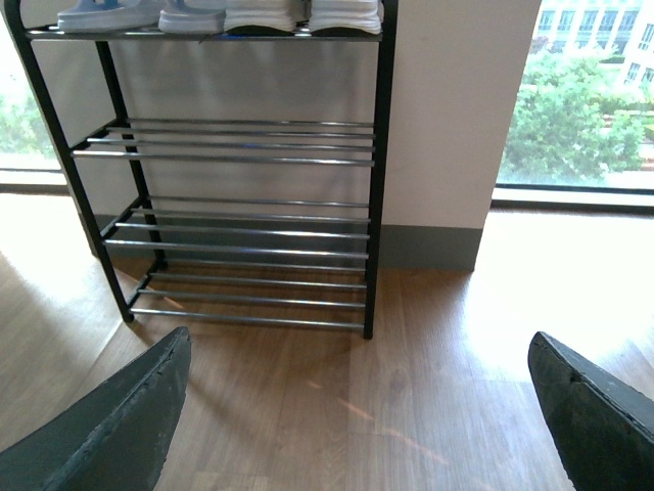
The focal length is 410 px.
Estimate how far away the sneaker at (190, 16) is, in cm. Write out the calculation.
True size ≈ 8.3 cm
Edge pixels: (160, 16), (225, 16)
Apparent size = 225 − 160 = 65 px
Distance = focal length × true size ÷ apparent size = 410 × 8.3 ÷ 65 = 52.4 cm
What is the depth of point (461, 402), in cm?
69.3
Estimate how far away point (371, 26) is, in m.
0.499
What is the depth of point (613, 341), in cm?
80.7
